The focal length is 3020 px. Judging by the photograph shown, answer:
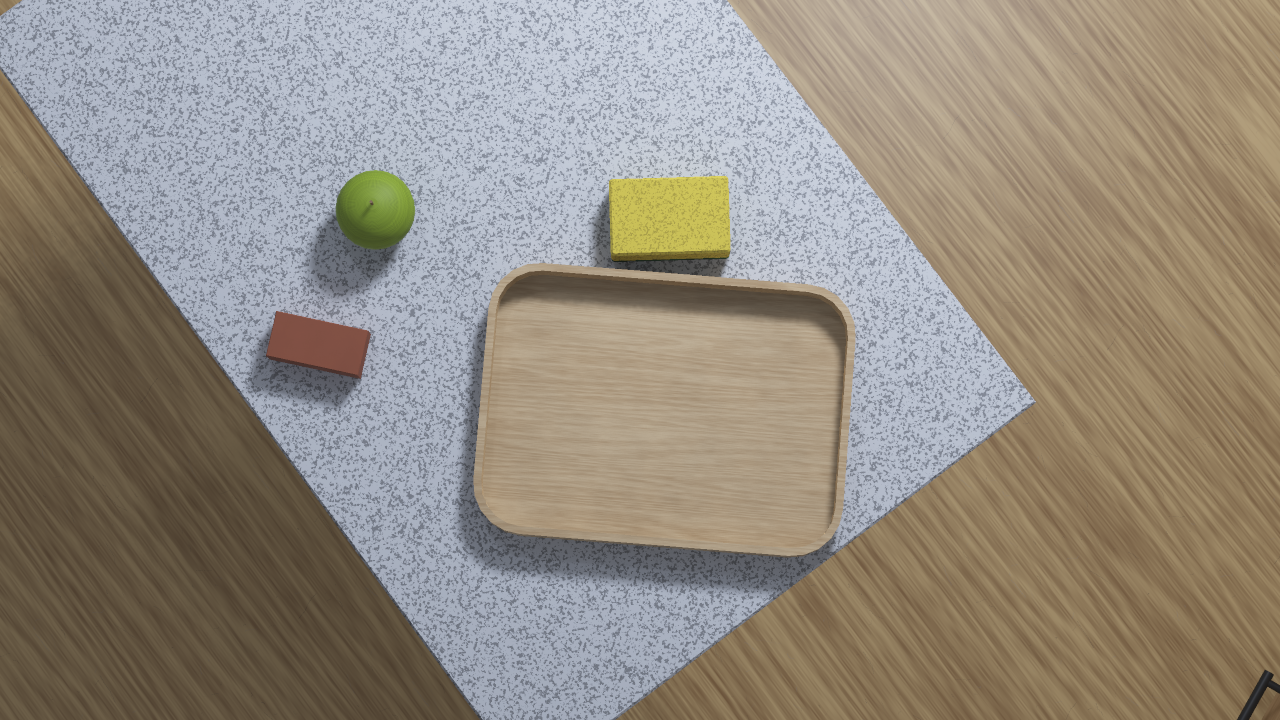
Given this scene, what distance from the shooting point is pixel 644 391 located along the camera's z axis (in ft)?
8.206

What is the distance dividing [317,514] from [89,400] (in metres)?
0.275

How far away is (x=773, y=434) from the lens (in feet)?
8.191

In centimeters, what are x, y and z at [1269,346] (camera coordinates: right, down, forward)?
(67.7, -1.5, 324.5)

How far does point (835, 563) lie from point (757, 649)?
12.4 centimetres

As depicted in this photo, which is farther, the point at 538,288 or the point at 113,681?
the point at 113,681

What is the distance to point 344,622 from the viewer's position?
3.212m

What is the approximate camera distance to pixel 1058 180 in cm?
326.6

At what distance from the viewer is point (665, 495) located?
2491 millimetres

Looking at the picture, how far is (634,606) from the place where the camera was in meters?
2.483

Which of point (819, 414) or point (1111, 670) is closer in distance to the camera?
point (819, 414)

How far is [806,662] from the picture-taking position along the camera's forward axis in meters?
3.206

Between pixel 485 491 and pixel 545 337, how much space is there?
13.7 centimetres

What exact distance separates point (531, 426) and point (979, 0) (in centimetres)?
101.9

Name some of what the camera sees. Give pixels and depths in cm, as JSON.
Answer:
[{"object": "sponge", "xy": [669, 218], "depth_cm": 248.4}]

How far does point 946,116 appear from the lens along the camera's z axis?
128.92 inches

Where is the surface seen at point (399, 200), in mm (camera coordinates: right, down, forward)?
(-197, -131, 2469)
